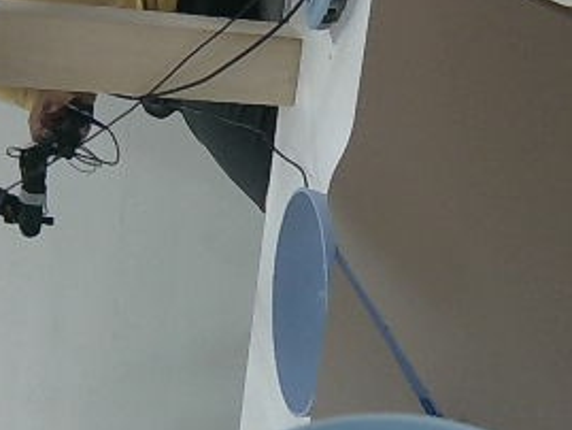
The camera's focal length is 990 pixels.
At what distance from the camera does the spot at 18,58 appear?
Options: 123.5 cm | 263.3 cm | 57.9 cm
123.5 cm
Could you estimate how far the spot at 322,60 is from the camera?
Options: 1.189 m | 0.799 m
1.189 m
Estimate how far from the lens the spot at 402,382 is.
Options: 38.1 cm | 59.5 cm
59.5 cm
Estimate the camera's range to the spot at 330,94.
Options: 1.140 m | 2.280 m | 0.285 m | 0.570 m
1.140 m
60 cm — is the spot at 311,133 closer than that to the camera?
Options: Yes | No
No
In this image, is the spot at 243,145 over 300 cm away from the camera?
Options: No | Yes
No
